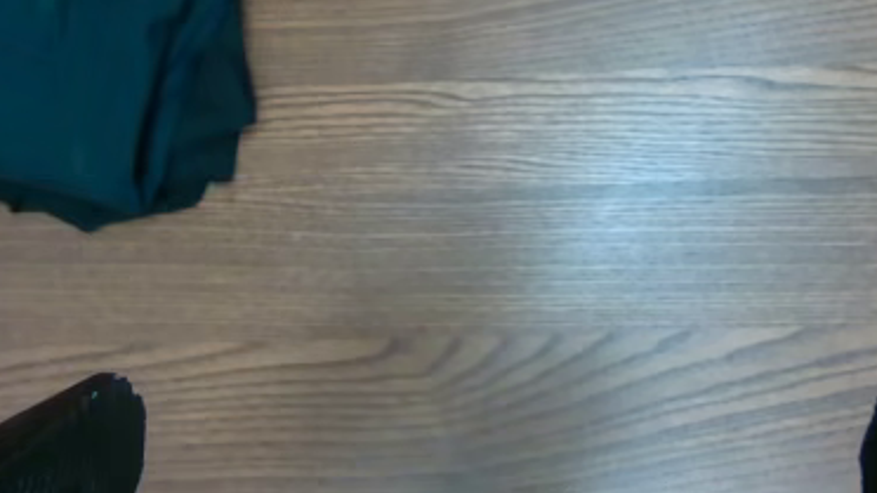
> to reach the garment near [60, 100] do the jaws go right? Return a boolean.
false
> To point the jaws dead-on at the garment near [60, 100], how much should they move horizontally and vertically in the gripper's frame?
In the gripper's own frame, pointing the fingers straight at the garment near [60, 100] calls for a shift of 25.0 centimeters left and 9.1 centimeters down.
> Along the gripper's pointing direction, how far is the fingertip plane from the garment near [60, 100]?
The gripper's remaining advance to be level with the garment near [60, 100] is 32.1 centimeters.
